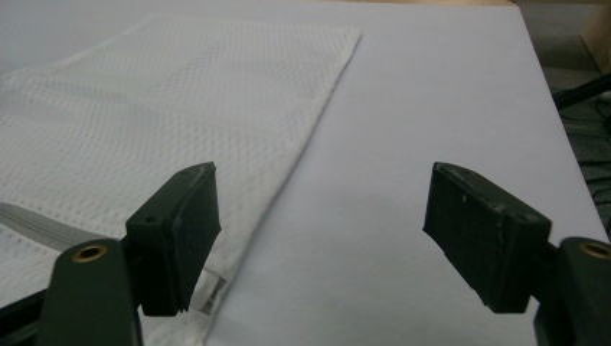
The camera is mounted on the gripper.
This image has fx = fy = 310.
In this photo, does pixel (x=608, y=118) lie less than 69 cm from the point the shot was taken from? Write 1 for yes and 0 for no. 0
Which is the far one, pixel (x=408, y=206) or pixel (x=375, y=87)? pixel (x=375, y=87)
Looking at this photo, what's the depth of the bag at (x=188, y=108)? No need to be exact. 26 cm
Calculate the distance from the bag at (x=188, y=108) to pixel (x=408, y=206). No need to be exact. 19 cm
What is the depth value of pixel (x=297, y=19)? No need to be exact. 38 cm
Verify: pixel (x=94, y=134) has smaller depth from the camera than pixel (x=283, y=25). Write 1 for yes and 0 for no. 1
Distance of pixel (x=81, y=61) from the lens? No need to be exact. 35 cm
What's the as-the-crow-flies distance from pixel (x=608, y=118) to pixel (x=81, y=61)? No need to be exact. 165 cm
